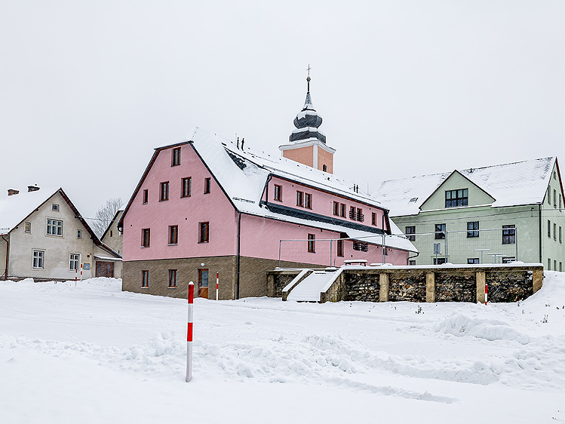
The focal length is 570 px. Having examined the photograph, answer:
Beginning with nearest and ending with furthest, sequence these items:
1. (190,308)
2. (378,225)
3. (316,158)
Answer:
(190,308), (378,225), (316,158)

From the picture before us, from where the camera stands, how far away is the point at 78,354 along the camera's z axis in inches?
347

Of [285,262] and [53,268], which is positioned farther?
[53,268]

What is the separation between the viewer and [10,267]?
4115 centimetres

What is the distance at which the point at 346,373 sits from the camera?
329 inches

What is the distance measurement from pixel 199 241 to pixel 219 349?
21798 mm

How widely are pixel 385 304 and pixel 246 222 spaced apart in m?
9.44

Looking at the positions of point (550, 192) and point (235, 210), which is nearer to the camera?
point (235, 210)

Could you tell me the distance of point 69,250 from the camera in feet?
152

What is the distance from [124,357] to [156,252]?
23996mm

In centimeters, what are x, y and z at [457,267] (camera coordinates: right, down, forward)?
(667, 212, 2224)

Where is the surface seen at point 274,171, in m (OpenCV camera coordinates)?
(-0.45, -2.33, 32.97)

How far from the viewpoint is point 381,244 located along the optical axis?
3873cm

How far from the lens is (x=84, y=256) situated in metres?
47.9

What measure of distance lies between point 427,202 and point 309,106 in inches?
842

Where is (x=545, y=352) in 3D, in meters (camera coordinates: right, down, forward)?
(4.03, 2.16, 9.02)

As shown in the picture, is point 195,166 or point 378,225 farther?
point 378,225

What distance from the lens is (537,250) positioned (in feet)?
133

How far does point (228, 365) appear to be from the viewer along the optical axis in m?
8.05

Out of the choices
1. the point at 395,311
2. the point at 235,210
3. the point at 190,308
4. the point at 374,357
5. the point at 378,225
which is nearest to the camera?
the point at 190,308

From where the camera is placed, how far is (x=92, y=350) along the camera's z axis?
9.20 meters

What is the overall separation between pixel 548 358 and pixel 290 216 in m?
24.4

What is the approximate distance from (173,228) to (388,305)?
1421 cm
